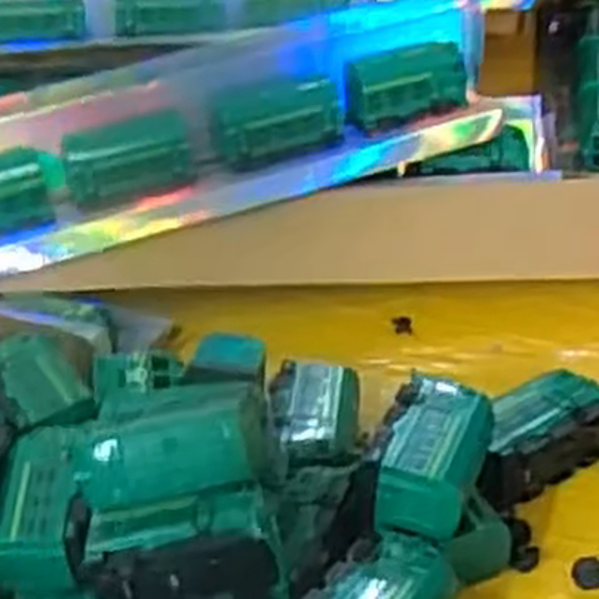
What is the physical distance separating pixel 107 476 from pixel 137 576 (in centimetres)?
5.0

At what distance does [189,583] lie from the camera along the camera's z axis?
53.2 cm

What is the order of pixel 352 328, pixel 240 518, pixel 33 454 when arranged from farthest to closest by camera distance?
pixel 352 328, pixel 33 454, pixel 240 518

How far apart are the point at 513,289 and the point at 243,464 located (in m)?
0.389

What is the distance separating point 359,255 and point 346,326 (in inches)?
3.30

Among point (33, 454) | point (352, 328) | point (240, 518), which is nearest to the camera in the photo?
point (240, 518)

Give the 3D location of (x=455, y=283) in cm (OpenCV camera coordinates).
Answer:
(12.2, -1.2, 88.3)

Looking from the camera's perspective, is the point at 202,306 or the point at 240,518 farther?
the point at 202,306

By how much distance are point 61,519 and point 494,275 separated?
17.29 inches

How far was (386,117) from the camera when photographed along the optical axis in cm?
87.3

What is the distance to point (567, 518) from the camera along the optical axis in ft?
2.061

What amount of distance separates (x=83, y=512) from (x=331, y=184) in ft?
1.340

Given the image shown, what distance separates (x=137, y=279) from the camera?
0.861m

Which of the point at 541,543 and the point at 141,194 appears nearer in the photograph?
the point at 541,543

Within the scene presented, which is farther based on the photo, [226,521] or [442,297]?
[442,297]

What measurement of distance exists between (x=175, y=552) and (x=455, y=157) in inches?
18.48

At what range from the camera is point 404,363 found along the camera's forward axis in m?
0.787

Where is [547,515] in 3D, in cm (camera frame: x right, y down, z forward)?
(13.9, 12.2, 63.3)

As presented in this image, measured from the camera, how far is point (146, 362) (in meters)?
0.646

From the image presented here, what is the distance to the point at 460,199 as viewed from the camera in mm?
887

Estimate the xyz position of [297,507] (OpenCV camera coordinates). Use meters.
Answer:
(-0.001, 0.110, 0.587)

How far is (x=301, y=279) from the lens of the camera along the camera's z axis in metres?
0.890

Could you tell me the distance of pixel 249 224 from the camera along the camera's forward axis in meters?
0.889
